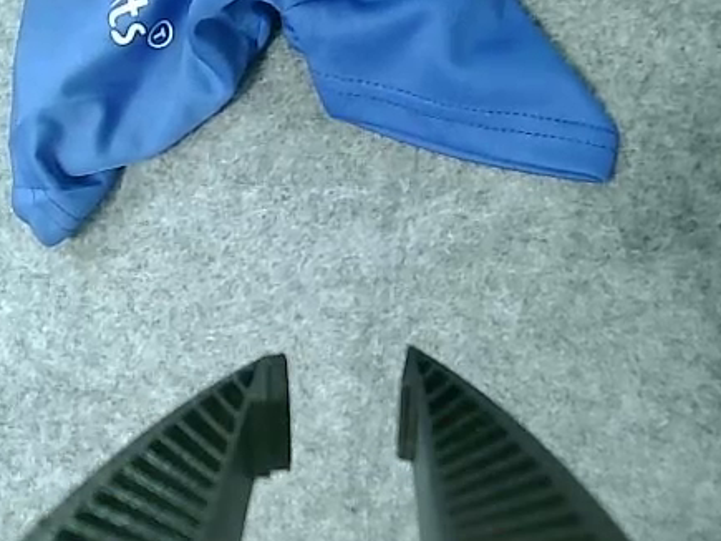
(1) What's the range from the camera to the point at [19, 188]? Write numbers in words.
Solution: thirty-one centimetres
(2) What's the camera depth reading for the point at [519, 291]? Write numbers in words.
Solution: twenty-six centimetres
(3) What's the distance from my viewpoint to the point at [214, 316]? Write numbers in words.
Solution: thirty centimetres
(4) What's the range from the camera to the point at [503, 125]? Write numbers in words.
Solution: twenty-six centimetres
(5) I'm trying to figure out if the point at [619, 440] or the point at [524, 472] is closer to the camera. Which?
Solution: the point at [524, 472]
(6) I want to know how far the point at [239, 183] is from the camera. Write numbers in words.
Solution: thirty centimetres
